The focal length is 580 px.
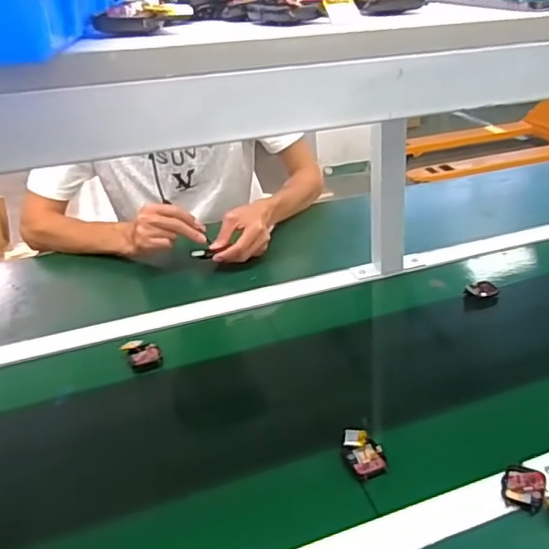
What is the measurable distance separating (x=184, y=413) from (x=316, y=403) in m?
0.278

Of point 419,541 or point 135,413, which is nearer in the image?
point 419,541

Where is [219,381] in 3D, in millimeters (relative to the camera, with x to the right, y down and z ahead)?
(-106, 223, 1256)

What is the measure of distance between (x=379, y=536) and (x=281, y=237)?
2.182 feet

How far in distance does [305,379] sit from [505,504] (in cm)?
71.8

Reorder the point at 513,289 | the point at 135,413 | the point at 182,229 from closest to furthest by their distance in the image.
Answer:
the point at 513,289 < the point at 182,229 < the point at 135,413

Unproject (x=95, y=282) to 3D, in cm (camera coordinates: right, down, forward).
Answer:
(-28.7, 1.1, 99.7)

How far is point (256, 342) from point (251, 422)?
172mm

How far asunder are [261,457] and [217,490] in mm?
667

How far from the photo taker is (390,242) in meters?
0.864

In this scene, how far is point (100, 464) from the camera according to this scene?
4.270 feet

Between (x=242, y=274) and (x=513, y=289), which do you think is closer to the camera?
(x=513, y=289)

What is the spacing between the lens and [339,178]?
2879 millimetres

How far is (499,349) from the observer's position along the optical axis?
0.790 metres

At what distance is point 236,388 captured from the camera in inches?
49.31

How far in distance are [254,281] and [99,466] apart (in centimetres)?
63.0

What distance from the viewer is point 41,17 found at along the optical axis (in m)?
0.259

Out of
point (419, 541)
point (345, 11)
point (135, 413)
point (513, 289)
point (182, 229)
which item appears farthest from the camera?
point (135, 413)

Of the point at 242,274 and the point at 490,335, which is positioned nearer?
the point at 490,335

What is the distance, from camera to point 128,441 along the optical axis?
1.285 meters

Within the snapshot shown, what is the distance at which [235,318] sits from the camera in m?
1.231

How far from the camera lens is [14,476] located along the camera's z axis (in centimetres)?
159.5

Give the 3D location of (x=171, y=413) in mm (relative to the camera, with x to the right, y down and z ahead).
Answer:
(-204, 289, 1256)
